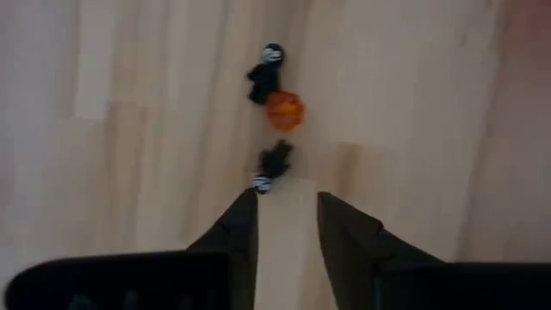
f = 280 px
the orange Halloween decoration width, estimated - 2.4 cm
